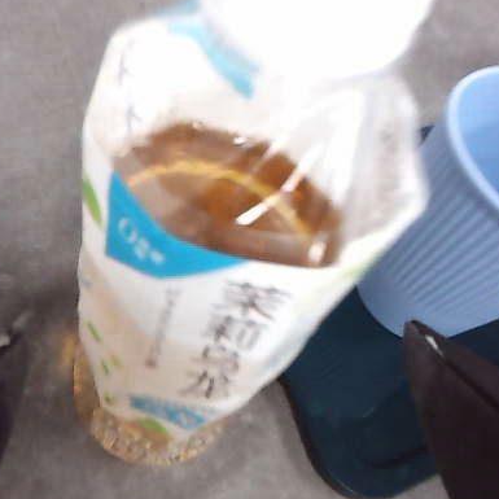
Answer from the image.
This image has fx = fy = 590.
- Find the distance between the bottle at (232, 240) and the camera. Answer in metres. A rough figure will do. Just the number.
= 0.09
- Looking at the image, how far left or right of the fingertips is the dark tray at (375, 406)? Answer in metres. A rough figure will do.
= right: 0.07
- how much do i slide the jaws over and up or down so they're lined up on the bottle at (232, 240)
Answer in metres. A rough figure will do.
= right: 0.00; up: 0.03
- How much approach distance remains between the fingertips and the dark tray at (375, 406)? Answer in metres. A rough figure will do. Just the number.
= 0.10
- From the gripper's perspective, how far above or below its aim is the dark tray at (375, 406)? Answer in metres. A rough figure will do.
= down: 0.10
